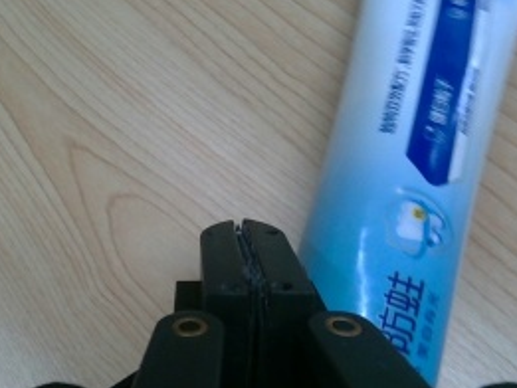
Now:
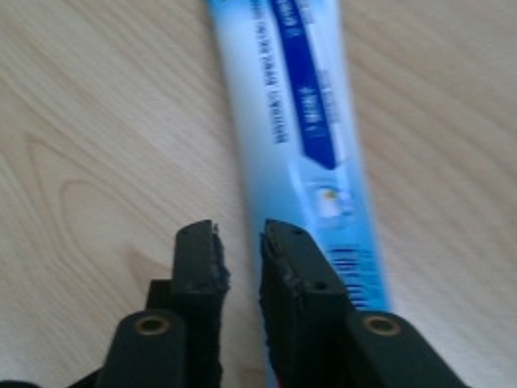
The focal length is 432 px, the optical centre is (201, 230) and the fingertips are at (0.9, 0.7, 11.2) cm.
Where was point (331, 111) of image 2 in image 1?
[464, 118]
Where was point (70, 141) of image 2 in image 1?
[118, 147]
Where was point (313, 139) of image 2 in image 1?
[426, 142]
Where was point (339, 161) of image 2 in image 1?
[448, 179]
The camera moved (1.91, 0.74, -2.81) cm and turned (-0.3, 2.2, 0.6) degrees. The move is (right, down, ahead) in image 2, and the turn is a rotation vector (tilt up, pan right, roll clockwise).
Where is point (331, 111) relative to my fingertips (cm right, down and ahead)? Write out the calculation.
Same point in image 1: (464, 118)
Lens distortion: small
Without the rotation = (464, 118) rotated by (0.3, -2.2, -0.6) degrees = (441, 115)
Disparity in x = 441 - 331 = 110 px
Pixels from centre = 441 - 201 = 240 px
Depth = (focal length × move right - pixels from centre × move ahead) / disparity = (432 × 1.91 - 240 × (-2.81)) / 110 = (825.12 - (-674.4)) / 110 = 1499.52 / 110 = 13.6 cm
Right of the camera = (x - centre x) × depth / focal length = (331 - 201) × 13.6 / 432 = 4.1 cm
Down from the camera = (y - centre y) × depth / focal length = (111 - 230) × 13.6 / 432 = -3.7 cm
Offset = (right, down, depth) - fingertips = (4.1, -3.7, 13.6) - (0.9, 0.7, 11.2) = (3.2, -4.4, 2.4) cm
Would closing now pinch that exact spot? no
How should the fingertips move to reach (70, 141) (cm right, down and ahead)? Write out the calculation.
Same point in image 1: (118, 147)
Lens distortion: small
Without the rotation = (118, 147) rotated by (0.3, -2.2, -0.6) degrees = (100, 145)
Disparity in x = 100 - 70 = 30 px
Pixels from centre = 100 - 201 = -101 px
Depth = (focal length × move right - pixels from centre × move ahead) / disparity = (432 × 1.91 - (-101) × (-2.81)) / 30 = (825.12 - 283.81) / 30 = 541.31 / 30 = 18.0 cm
Right of the camera = (x - centre x) × depth / focal length = (70 - 201) × 18.0 / 432 = -5.5 cm
Down from the camera = (y - centre y) × depth / focal length = (141 - 230) × 18.0 / 432 = -3.7 cm
Offset = (right, down, depth) - fingertips = (-5.5, -3.7, 18.0) - (0.9, 0.7, 11.2) = (-6.4, -4.4, 6.8) cm
Would closing now pinch that exact spot? no
